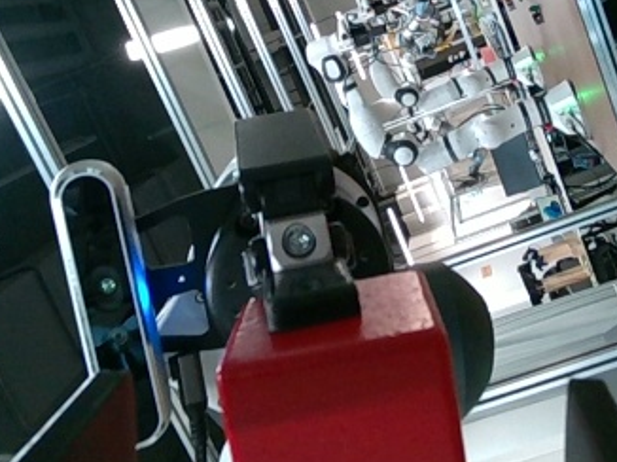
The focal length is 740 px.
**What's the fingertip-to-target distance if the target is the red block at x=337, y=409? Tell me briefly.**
Around 2.0 in to the red block at x=337, y=409.

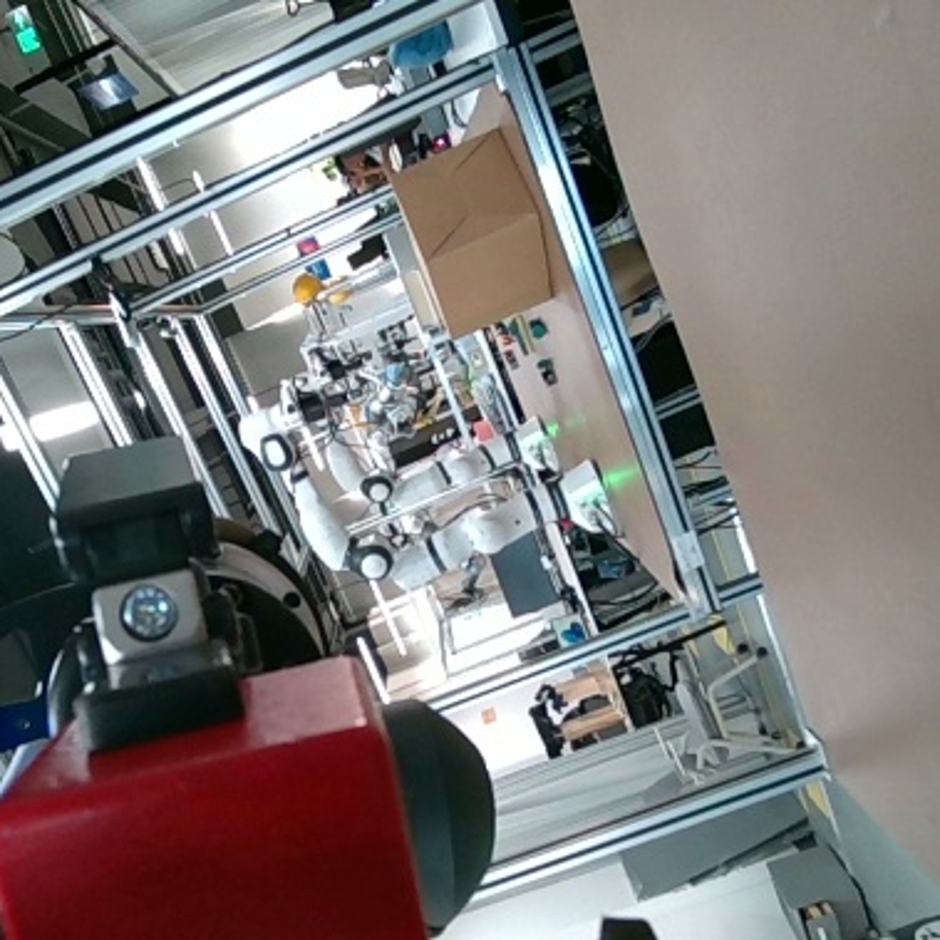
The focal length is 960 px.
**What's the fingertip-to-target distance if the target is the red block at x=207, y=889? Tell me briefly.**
Around 1.8 in to the red block at x=207, y=889.

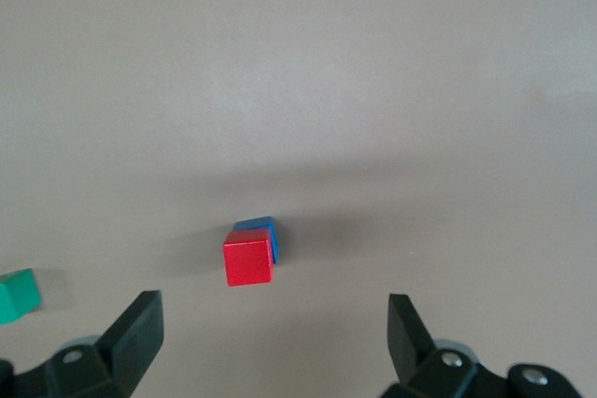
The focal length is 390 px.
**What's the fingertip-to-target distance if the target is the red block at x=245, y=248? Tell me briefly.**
Around 10.1 in to the red block at x=245, y=248.

